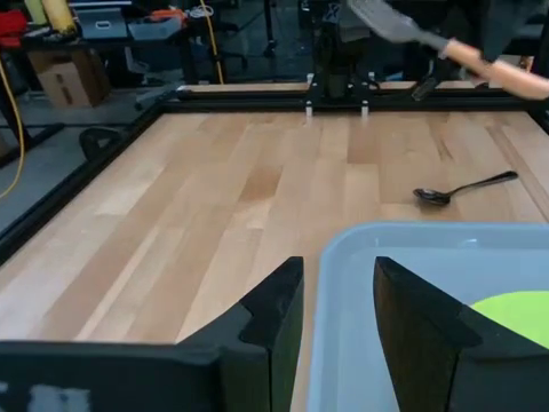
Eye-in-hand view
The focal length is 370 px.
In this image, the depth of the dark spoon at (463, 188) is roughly 18.8 inches.
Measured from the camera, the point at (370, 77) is 28.6 inches away.
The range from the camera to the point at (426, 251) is 15.4 inches.
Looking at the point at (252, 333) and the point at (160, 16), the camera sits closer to the point at (252, 333).
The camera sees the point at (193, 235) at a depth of 18.3 inches.
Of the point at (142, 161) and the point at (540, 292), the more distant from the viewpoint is the point at (142, 161).
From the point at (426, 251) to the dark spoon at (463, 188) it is 5.7 inches.
